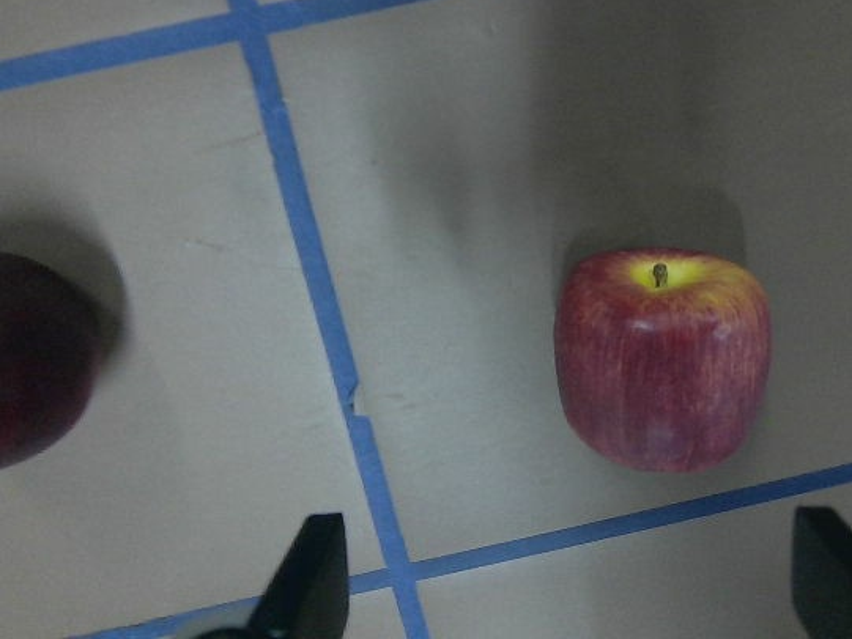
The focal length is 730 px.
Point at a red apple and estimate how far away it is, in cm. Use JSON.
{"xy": [663, 328], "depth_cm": 22.7}
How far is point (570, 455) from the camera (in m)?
0.315
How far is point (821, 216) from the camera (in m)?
0.293
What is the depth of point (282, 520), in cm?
31.3
